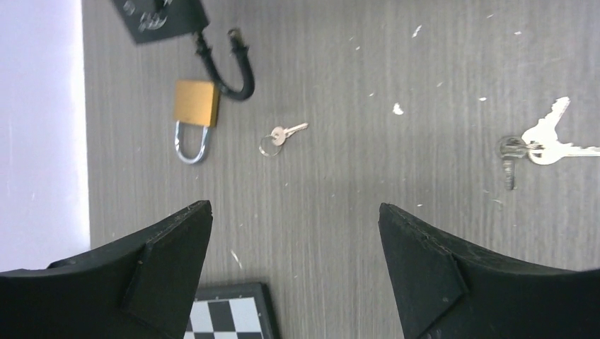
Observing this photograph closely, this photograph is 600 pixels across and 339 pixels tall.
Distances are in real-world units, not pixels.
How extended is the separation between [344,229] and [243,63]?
0.563 feet

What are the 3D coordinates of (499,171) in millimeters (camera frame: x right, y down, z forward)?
(149, 1, 227)

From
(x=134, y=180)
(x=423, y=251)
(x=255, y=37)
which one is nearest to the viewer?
(x=423, y=251)

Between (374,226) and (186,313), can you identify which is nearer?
(186,313)

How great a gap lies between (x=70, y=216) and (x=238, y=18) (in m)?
0.45

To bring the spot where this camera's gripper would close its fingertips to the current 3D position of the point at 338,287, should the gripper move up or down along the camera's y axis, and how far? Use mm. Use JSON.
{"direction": "down", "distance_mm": 95}

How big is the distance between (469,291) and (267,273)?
0.947ft

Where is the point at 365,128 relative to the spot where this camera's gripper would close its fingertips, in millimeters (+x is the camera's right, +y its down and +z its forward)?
(62, -56, 127)

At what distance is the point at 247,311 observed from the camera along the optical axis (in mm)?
326

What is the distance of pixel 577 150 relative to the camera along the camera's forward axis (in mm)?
204

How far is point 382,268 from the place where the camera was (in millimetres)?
273

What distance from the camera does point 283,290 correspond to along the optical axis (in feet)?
1.07

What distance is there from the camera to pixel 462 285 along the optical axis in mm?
74

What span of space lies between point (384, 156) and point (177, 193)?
27.7cm

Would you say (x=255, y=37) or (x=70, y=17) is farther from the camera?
(x=70, y=17)

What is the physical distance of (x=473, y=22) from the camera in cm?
23.1

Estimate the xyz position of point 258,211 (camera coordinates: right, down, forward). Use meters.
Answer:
(-0.046, 0.046, 0.340)

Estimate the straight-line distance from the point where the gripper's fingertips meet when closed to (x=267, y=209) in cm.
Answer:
18.8

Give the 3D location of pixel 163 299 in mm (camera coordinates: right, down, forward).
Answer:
(-44, 41, 97)

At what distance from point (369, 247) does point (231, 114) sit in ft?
0.69

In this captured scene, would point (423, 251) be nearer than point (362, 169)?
Yes

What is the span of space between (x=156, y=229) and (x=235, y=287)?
0.25 meters

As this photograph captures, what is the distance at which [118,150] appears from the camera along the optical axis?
0.47m

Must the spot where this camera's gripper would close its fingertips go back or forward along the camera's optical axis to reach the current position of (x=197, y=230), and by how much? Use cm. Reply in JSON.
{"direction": "back", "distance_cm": 2.2}

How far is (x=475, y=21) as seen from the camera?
0.23 m

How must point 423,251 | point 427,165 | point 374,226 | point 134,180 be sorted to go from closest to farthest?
point 423,251 < point 427,165 < point 374,226 < point 134,180

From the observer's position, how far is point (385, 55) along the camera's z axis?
0.27 m
